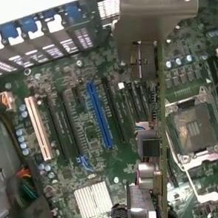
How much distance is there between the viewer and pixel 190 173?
38.6 centimetres

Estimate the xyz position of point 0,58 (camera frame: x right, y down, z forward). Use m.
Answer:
(-0.116, -0.054, 0.327)

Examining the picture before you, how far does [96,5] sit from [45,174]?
224 millimetres

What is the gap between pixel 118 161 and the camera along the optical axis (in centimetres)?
39.2

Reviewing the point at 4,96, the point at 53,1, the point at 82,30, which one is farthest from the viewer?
the point at 4,96

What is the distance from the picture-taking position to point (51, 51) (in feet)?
1.184

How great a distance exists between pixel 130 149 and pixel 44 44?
6.76 inches

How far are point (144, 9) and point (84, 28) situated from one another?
21.6cm

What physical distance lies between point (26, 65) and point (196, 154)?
253 millimetres

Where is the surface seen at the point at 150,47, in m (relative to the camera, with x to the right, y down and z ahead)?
(0.018, -0.026, 0.123)

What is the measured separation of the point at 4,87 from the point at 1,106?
0.184ft

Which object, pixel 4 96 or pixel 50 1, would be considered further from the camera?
pixel 4 96

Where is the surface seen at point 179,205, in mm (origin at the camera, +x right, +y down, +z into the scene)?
(97, 133, 387)

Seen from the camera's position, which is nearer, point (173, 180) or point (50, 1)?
point (50, 1)

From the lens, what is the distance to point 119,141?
393mm

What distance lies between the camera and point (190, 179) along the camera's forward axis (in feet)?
1.179

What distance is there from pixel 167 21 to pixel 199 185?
328 mm

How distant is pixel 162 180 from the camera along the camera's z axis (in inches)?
4.75

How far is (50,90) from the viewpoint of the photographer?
1.314ft

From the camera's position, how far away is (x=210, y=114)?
387 millimetres

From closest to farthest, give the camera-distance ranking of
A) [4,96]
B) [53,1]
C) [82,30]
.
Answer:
1. [53,1]
2. [82,30]
3. [4,96]

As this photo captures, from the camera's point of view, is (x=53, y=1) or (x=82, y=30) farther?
(x=82, y=30)

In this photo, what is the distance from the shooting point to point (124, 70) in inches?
15.57
